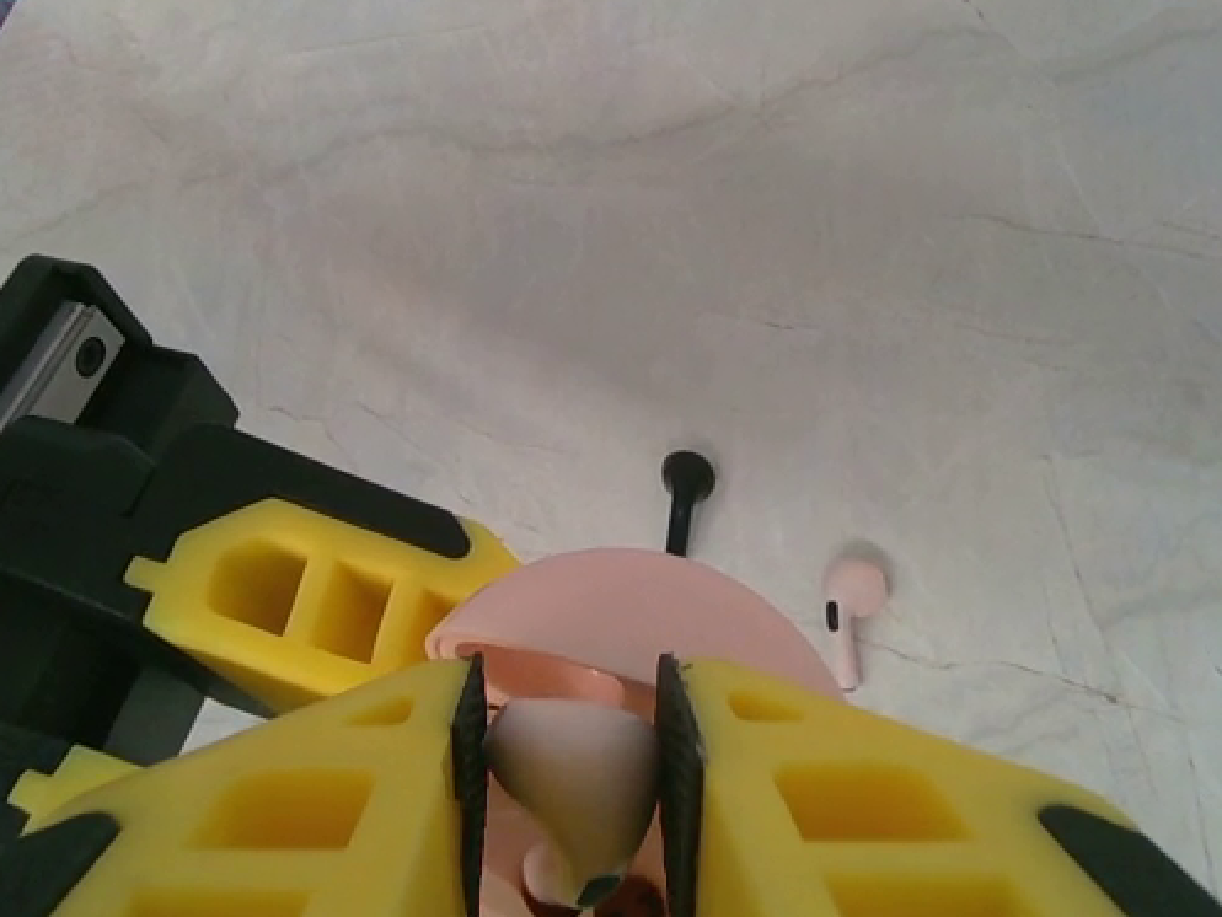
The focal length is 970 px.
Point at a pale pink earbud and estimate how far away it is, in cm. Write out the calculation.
Location: (854, 581)
Edge pixels: (855, 556), (855, 689)
Apparent size = 689 - 556 = 133 px
Physical size ≈ 3.4 cm
Distance from the camera = focal length × physical size / apparent size = 970 × 3.4 / 133 = 24.8 cm
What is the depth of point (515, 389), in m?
0.325
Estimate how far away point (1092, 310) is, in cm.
24.9
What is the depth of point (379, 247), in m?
0.373
